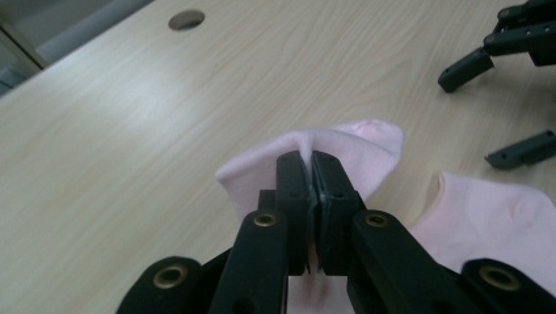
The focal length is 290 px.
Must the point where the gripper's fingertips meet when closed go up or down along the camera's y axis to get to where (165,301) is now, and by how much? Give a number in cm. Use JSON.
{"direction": "down", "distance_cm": 1.9}

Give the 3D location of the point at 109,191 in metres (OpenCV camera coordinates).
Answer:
(-0.141, 0.029, 0.237)

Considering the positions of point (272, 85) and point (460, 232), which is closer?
point (460, 232)

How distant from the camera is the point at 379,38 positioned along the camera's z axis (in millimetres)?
311

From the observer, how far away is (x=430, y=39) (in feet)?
0.992

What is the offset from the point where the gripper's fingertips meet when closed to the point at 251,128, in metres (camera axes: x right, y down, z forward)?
(-0.034, -0.033, 0.145)

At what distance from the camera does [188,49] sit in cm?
33.3

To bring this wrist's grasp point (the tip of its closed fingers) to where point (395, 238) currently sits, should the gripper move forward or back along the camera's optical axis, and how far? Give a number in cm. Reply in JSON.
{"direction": "back", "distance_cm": 4.8}

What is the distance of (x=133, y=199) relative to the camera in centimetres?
23.1

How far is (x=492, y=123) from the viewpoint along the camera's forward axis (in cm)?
23.7

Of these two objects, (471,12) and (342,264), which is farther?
(471,12)

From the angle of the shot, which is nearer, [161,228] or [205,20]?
[161,228]

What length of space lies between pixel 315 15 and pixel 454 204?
0.876 ft

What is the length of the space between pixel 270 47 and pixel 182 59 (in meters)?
0.101

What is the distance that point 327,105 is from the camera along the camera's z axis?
26.5cm

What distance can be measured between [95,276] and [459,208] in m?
0.263

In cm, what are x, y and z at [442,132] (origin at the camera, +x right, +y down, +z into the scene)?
(13.7, -2.1, 23.7)

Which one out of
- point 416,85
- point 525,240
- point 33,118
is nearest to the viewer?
point 525,240

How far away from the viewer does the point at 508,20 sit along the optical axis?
226 millimetres

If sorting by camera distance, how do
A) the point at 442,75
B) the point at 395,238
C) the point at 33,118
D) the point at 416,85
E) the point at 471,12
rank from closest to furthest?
1. the point at 395,238
2. the point at 442,75
3. the point at 416,85
4. the point at 33,118
5. the point at 471,12

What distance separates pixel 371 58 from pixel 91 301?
0.318 m

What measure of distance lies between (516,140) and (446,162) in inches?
2.43

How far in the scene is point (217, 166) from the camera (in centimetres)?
24.0

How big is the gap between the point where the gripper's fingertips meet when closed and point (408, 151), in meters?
0.152

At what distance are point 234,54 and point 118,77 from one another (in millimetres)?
131

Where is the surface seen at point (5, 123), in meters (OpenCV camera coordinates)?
(-0.280, -0.035, 0.291)

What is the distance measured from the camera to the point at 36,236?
221 millimetres
